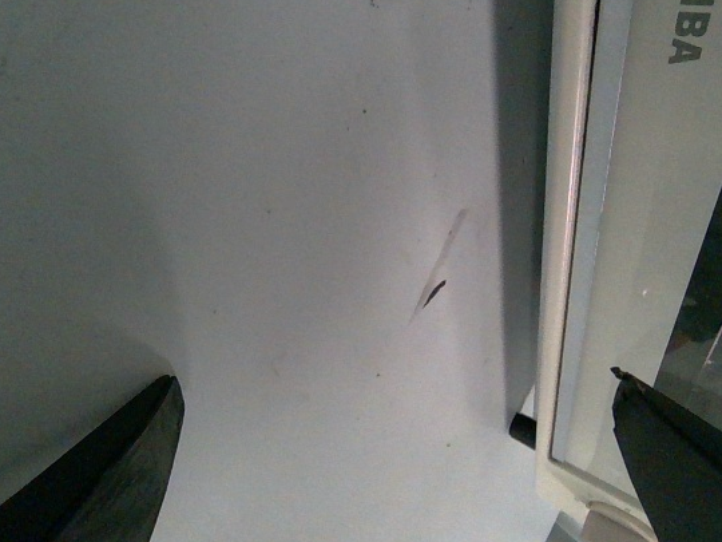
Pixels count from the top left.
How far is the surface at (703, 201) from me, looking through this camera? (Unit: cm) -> The camera is 14.3 centimeters from the surface at (703, 201).
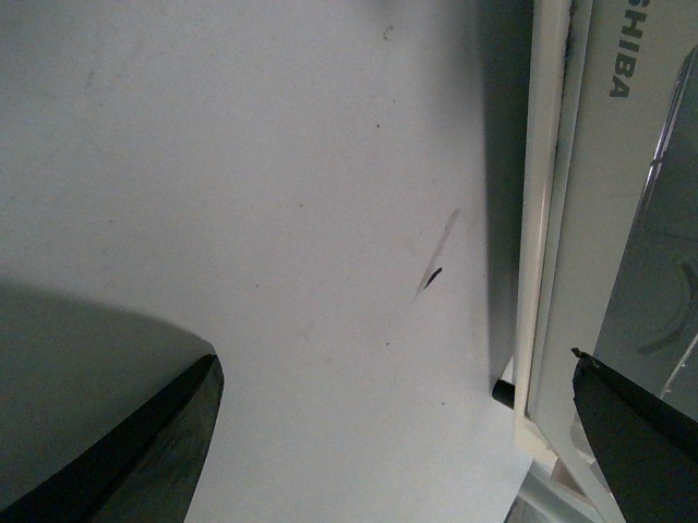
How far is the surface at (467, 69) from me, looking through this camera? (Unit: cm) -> The camera is 15.2 centimeters from the surface at (467, 69).
